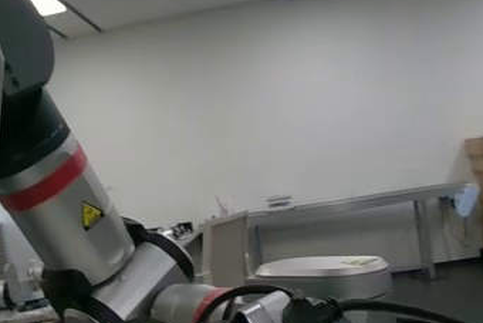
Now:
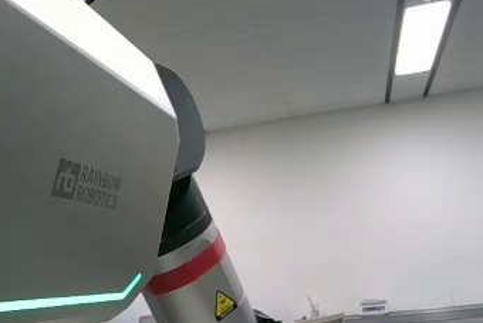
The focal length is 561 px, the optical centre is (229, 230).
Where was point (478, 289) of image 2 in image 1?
[375, 180]
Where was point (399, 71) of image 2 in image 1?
out of view
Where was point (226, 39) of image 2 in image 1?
out of view
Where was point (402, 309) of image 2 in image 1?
[306, 203]
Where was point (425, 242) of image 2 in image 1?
[326, 137]
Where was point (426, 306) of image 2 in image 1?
[329, 199]
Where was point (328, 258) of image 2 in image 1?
[235, 157]
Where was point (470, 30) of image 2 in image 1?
out of view
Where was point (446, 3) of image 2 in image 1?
out of view
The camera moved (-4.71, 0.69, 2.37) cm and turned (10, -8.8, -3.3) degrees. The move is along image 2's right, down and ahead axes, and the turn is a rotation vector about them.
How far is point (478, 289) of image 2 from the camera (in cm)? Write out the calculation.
In image 1: (375, 180)
Lens distortion: small
Without the rotation = (375, 180) rotated by (-10, 8.8, 3.3) degrees = (472, 290)
Shift in x = 472 - 478 = -6 px, too small to triangulate
Estimated depth ≈ 468.9 cm
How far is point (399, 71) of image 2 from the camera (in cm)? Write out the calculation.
In image 1: out of view, so can't triangulate
Estimated depth ≈ 457.6 cm
